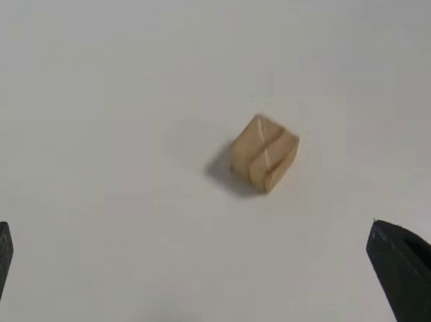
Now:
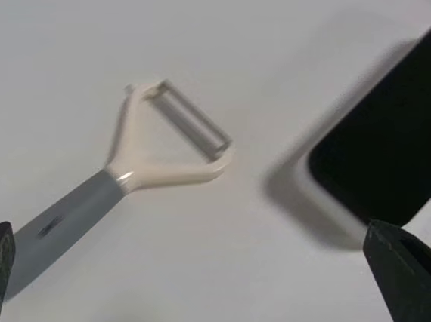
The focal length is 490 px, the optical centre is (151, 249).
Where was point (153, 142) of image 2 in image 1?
out of view
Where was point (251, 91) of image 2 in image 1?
out of view
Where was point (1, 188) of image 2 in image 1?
out of view
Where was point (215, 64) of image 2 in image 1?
out of view
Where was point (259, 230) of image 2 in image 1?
out of view
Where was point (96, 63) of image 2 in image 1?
out of view
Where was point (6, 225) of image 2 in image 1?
on the gripper
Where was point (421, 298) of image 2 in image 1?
on the gripper
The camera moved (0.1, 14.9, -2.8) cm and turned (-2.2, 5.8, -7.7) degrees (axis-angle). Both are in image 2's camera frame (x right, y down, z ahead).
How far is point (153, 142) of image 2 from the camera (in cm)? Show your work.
In image 1: out of view, so can't triangulate
Estimated depth ≈ 26.2 cm
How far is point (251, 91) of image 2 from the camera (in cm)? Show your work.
In image 1: out of view, so can't triangulate
Estimated depth ≈ 27.0 cm
